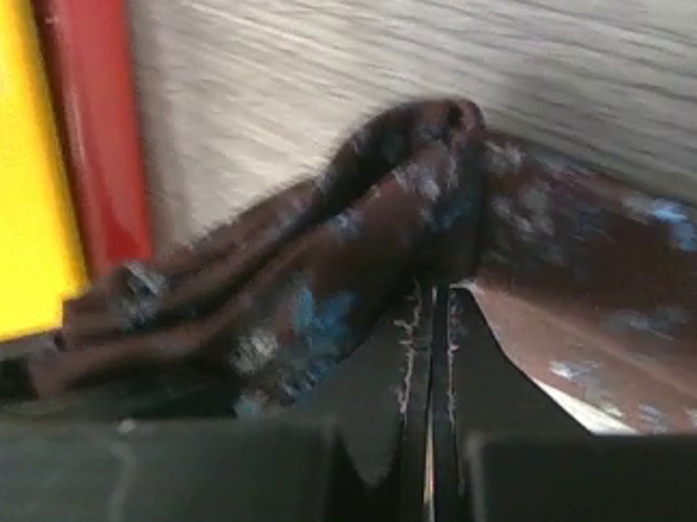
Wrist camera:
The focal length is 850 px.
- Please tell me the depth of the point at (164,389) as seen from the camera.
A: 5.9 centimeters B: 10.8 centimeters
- B
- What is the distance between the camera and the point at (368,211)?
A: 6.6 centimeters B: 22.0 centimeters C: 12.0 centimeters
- C
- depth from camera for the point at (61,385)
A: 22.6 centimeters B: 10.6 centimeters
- B
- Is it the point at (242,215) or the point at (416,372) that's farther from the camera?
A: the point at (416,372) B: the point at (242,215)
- B
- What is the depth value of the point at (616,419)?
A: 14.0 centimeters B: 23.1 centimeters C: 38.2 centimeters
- A
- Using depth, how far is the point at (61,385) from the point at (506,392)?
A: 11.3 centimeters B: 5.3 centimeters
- B
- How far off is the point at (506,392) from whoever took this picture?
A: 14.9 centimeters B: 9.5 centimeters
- B
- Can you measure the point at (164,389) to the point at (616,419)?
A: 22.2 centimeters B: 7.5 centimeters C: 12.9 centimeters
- B
